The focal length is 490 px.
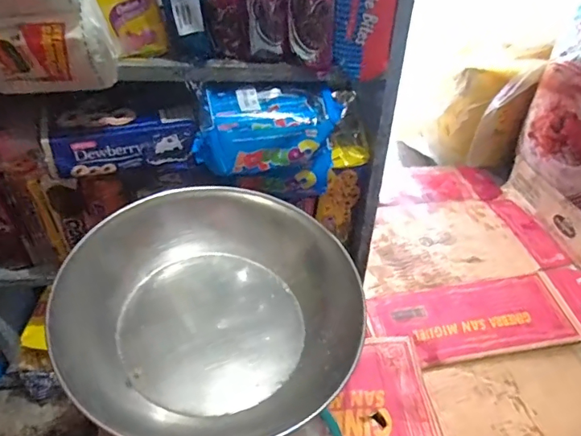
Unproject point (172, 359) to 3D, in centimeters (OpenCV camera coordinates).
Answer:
(-10.7, 12.8, 44.7)

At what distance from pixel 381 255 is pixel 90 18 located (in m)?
0.86

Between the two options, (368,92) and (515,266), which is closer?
(368,92)

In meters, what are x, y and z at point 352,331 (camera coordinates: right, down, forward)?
(0.054, 0.098, 0.425)

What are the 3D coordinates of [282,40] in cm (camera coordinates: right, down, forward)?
(-0.7, -16.8, 46.6)

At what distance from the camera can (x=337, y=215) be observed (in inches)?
26.01

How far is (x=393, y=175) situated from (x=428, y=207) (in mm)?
204

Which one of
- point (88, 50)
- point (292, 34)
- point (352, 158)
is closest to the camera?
point (88, 50)

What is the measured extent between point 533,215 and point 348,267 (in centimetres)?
97.4

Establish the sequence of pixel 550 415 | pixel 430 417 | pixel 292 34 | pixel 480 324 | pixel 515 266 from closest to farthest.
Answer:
pixel 292 34 < pixel 430 417 < pixel 550 415 < pixel 480 324 < pixel 515 266

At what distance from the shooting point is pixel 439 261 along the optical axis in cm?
109.9

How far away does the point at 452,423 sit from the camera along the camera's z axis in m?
0.85

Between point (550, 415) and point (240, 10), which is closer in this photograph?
point (240, 10)

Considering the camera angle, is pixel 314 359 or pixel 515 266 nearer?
pixel 314 359

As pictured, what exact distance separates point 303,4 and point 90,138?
0.25 metres

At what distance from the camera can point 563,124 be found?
112.6cm

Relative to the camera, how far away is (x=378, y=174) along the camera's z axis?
0.59 meters

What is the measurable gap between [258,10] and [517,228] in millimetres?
969

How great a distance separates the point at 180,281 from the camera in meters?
0.48

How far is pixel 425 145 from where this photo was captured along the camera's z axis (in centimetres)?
189.4

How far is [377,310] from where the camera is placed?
1025 millimetres

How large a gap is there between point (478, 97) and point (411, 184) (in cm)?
30.8

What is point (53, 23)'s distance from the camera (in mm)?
393
